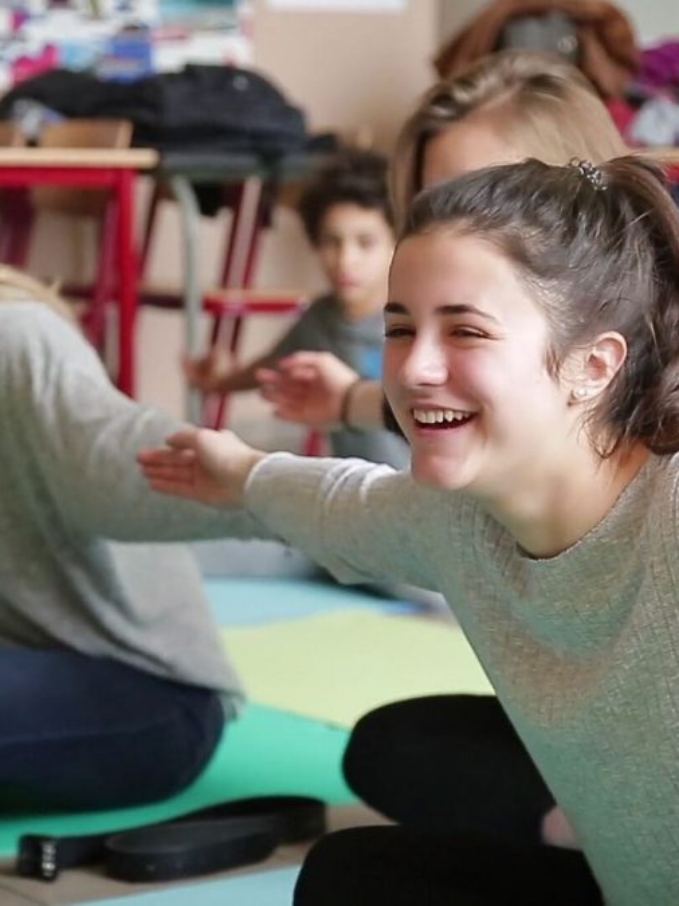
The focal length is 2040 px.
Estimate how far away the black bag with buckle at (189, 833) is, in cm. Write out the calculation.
Opposite edges: (15, 872), (327, 819)
Real size ≈ 34.2 cm
Apparent size = √((327 − 15)² + (872 − 819)²) = 316 px
Distance = focal length × real size / apparent size = 2040 × 34.2 / 316 = 220.8 cm
